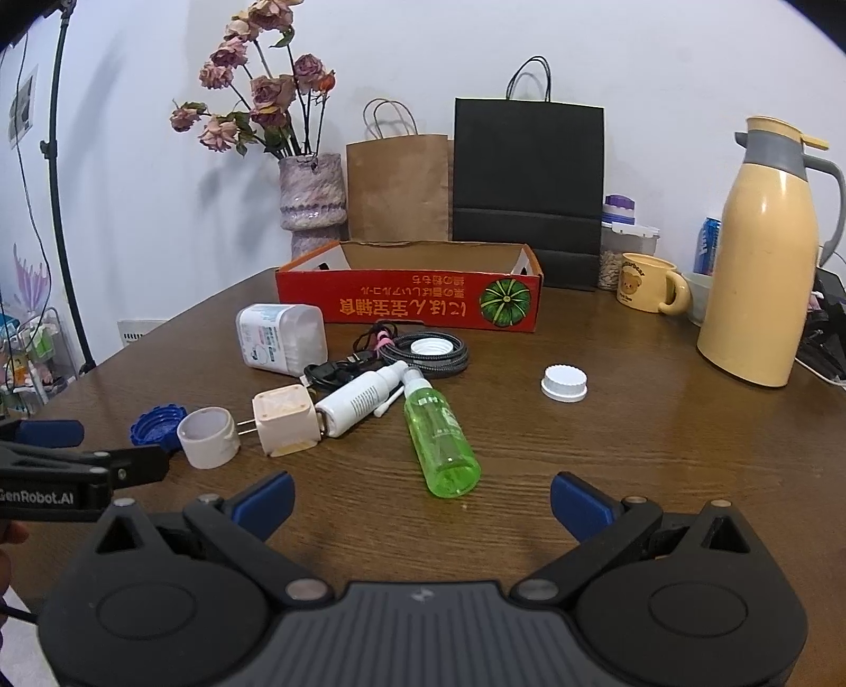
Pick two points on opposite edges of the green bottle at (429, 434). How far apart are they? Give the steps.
Real size ~ 3.2 cm
Opposite edges: (412, 443), (458, 422)
Size in the image = sqrt((458 - 412)**2 + (443 - 422)**2) = 51 px
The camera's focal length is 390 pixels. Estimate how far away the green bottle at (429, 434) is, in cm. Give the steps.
Distance = focal length * real size / size in the image = 390 * 3.2 / 51 = 24.5 cm
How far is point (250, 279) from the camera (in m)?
0.74
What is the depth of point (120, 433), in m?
0.28
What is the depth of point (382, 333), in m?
0.40
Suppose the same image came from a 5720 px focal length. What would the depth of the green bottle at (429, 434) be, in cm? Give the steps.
Distance = focal length * real size / size in the image = 5720 * 3.2 / 51 = 358.9 cm
